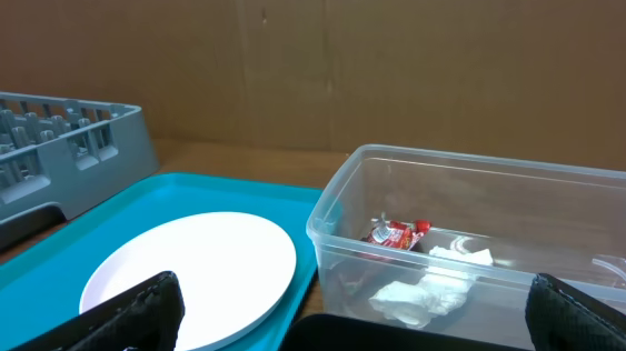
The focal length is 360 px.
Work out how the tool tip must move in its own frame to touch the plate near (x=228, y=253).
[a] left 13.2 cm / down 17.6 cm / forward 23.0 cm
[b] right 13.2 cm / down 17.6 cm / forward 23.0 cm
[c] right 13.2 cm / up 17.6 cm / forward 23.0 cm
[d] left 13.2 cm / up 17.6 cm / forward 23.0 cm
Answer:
a
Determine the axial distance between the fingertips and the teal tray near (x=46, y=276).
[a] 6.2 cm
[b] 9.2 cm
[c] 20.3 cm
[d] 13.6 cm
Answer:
c
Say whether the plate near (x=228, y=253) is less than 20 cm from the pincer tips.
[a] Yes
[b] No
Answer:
b
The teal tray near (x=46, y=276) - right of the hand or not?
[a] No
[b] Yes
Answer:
a
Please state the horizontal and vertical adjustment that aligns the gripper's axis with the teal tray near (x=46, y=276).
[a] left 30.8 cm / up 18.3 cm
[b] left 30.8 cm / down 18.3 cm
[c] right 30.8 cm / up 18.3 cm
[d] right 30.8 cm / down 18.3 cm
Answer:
b
